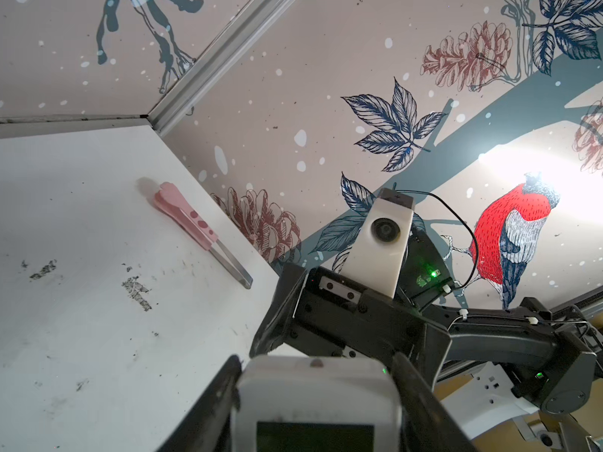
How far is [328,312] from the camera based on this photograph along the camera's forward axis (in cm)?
22.0

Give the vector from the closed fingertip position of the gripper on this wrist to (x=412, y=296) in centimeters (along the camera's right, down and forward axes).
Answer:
(11.8, 2.3, 17.9)

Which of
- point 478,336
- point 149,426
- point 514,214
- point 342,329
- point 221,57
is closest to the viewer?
point 342,329

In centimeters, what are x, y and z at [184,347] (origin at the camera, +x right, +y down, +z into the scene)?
(-15.5, 15.2, 35.3)

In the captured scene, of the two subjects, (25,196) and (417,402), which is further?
(25,196)

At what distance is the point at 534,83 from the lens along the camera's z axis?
483 millimetres

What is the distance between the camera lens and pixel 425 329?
0.595 ft

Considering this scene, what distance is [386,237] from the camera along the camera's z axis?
198 mm

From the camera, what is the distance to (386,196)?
19.4cm

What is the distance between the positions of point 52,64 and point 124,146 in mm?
138

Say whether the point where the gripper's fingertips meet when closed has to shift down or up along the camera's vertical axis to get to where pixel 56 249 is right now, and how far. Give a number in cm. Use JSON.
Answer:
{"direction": "up", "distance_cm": 2.6}

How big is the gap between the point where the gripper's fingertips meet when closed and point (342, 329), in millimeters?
129

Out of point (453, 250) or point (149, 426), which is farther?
point (453, 250)

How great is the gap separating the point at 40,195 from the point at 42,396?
20.1 centimetres

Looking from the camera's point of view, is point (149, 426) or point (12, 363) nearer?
point (12, 363)

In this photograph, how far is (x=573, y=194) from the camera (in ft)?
1.829

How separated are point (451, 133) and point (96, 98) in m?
0.674

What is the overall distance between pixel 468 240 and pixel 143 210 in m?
0.713

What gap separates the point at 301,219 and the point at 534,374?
50.4cm

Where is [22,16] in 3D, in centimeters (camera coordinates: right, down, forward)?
(-27.7, -19.5, 26.4)

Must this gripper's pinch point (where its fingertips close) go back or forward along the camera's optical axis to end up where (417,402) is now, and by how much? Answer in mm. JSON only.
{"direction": "back", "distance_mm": 27}

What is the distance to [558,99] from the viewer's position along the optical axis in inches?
19.21

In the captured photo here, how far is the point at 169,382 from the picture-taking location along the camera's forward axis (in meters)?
0.314

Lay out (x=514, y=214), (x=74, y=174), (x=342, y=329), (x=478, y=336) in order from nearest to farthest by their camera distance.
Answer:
(x=342, y=329), (x=478, y=336), (x=74, y=174), (x=514, y=214)

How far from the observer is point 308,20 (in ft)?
1.649

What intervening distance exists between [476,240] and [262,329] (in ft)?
2.173

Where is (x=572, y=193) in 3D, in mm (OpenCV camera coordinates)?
(632, -72, 557)
